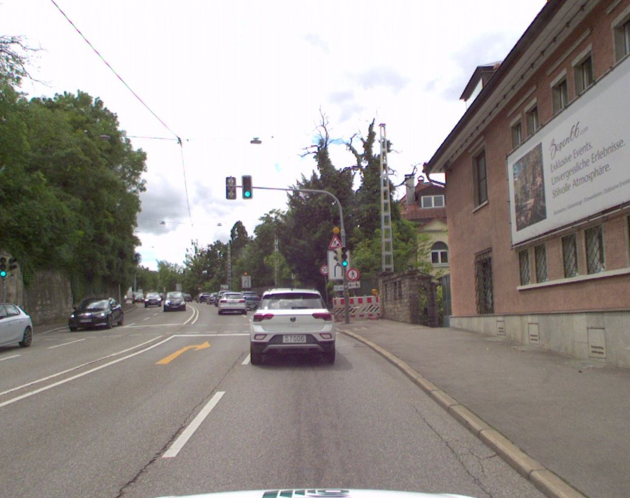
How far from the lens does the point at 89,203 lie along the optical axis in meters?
32.9

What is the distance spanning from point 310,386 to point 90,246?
3018 centimetres

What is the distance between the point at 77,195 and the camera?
32635 mm

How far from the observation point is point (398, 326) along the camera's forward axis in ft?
63.1

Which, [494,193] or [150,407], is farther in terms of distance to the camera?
[494,193]

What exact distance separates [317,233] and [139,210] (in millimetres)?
30397

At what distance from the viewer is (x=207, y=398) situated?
773cm

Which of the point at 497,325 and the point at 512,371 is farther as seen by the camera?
the point at 497,325

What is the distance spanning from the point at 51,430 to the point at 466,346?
909 cm

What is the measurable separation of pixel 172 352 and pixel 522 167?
966cm

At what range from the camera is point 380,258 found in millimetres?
30109

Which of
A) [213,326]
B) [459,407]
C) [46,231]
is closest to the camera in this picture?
[459,407]

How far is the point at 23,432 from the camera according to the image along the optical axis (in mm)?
5935

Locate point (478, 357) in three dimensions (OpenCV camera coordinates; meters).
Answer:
(3.24, 2.15, 10.57)

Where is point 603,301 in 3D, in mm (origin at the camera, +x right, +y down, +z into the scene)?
(4765, 872, 8921)

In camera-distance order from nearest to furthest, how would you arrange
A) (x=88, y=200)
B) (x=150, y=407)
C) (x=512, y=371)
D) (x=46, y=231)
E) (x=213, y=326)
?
(x=150, y=407) → (x=512, y=371) → (x=213, y=326) → (x=46, y=231) → (x=88, y=200)

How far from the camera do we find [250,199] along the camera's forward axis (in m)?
22.8

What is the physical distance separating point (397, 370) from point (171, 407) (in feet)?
14.9

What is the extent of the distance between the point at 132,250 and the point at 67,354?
124 ft

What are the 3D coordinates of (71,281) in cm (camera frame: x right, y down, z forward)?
(-1533, 205, 3278)

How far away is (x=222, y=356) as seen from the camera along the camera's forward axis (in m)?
12.9

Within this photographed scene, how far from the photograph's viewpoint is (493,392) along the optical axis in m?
7.21

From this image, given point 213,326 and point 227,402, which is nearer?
point 227,402
